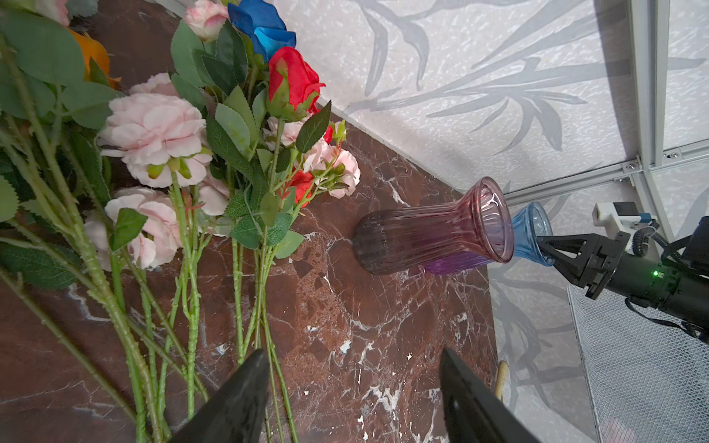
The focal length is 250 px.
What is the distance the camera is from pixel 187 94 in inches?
9.21

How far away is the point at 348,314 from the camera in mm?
389

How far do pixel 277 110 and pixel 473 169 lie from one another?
593mm

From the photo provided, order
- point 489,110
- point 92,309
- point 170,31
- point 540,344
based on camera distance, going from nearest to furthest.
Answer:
point 92,309 < point 170,31 < point 489,110 < point 540,344

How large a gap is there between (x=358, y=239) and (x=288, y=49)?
0.863 feet

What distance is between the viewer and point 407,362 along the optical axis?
0.46m

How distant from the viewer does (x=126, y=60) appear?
0.26 metres

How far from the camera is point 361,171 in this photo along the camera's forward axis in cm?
47.7

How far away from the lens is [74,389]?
0.20 m

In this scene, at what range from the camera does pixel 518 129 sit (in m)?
0.54

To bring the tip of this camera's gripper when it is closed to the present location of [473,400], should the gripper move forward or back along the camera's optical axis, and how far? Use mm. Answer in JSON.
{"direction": "back", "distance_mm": 27}

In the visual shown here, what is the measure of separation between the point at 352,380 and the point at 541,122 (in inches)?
23.25

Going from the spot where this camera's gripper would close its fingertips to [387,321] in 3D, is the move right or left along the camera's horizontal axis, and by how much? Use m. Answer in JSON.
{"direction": "right", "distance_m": 0.063}

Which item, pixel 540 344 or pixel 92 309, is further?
pixel 540 344

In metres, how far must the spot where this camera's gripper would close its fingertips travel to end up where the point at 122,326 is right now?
0.20

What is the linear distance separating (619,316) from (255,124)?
82.9 cm

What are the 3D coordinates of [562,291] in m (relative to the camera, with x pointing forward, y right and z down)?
(0.669, 0.566, 0.179)

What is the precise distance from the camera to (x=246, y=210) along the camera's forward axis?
0.802ft

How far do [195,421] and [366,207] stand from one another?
1.358 ft

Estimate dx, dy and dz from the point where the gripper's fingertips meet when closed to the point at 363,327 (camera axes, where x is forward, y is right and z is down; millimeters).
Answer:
(310, 17, 111)

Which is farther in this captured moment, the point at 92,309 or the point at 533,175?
the point at 533,175

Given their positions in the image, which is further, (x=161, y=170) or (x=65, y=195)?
(x=161, y=170)

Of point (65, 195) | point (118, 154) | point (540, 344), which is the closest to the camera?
point (65, 195)

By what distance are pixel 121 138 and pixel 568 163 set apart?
2.839 feet

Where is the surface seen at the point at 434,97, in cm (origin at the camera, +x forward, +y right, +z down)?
(46.5, 15.2, -21.6)

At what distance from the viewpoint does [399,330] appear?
1.501 ft

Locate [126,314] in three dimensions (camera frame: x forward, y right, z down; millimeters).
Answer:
(210, -193, 75)
